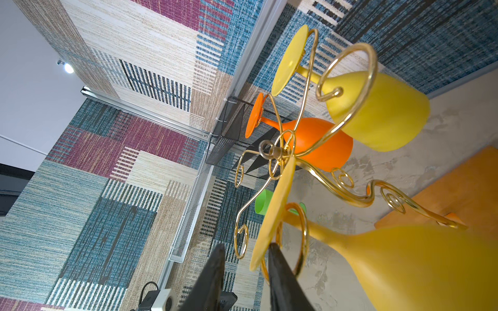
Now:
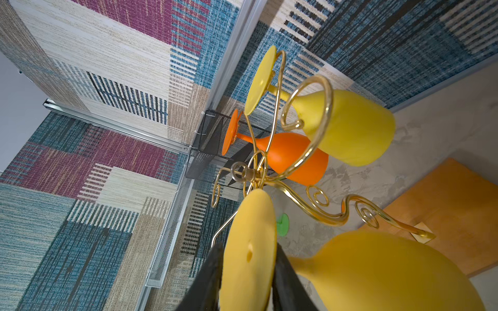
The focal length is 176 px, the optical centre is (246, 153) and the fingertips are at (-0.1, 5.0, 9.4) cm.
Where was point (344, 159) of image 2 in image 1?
[371, 144]
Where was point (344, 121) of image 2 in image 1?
[374, 103]
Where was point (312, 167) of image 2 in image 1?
[335, 152]
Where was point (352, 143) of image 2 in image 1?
[381, 127]
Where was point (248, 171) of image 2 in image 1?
[276, 149]
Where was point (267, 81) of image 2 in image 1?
[297, 60]
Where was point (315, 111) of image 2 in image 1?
[347, 89]
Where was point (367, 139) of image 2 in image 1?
[398, 122]
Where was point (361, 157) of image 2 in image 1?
[390, 142]
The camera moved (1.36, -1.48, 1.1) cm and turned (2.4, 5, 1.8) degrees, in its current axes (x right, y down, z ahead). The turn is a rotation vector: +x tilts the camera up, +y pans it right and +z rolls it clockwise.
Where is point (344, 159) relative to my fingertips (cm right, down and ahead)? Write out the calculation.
Same point in image 1: (371, 144)
Lens distortion: small, but non-square pixels can throw off triangulation
Depth ≈ 23.3 cm
Right of the camera = (x - centre x) · depth / focal length = (344 - 246) · 23.3 / 176 = 13.0 cm
Down from the camera = (y - centre y) · depth / focal length = (159 - 153) · 23.3 / 176 = 0.8 cm
Offset = (right, down, depth) - fingertips = (13.0, 0.8, 23.3) - (-0.1, 5.0, 9.4) = (13.1, -4.2, 13.9) cm
Between the fingers? no
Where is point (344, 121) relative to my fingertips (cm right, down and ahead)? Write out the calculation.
Same point in image 1: (374, 103)
Lens distortion: small
With the camera's turn undone = (374, 103) rotated by (-2.4, -5, -1.8) degrees = (349, 110)
Shift in y = 110 - 121 = -11 px
Pixels from centre = 110 - 153 = -43 px
Depth = (focal length · move down - pixels from centre · move ahead) / shift = (176 · (-1.48) - (-43) · 1.1) / (-11) = (-260.48 - (-47.3)) / (-11) = -213.18 / (-11) = 19.4 cm
Right of the camera ≈ 10.8 cm
Down from the camera ≈ -3.3 cm
Offset = (right, down, depth) - fingertips = (10.8, -3.3, 19.4) - (-0.1, 5.0, 9.4) = (10.9, -8.3, 10.0) cm
Between the fingers? no
